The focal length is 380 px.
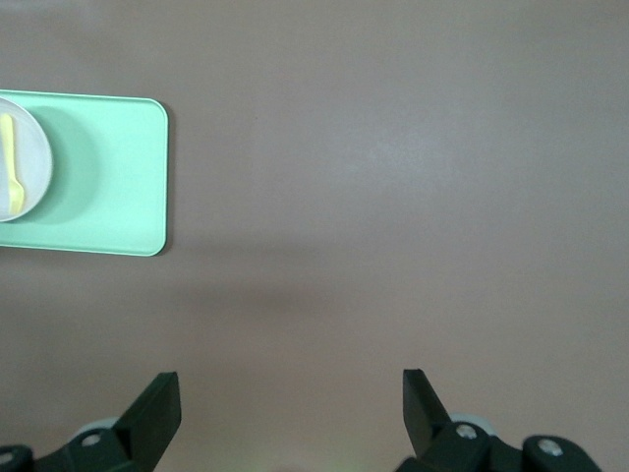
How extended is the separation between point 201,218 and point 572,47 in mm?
664

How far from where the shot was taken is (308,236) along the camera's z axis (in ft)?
2.141

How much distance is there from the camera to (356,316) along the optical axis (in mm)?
666

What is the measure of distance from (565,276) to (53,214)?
2.928ft

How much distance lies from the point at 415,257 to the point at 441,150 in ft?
0.597

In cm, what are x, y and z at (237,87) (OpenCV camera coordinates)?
(-13.2, -24.9, 62.7)

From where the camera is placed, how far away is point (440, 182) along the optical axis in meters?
0.632

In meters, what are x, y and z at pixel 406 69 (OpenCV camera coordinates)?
(0.145, -0.273, 0.613)

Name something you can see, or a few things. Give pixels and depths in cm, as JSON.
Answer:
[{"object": "tray", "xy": [109, 188], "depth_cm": 65.2}]

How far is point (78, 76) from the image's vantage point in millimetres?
634

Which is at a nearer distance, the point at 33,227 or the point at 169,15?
the point at 169,15

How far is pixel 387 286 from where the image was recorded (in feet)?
2.157

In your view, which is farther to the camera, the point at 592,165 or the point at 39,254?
the point at 39,254

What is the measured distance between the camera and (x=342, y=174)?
2.091ft

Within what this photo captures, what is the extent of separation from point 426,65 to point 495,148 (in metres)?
0.178

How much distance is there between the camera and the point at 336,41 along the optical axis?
0.612 metres

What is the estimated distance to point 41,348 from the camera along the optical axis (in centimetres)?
69.6
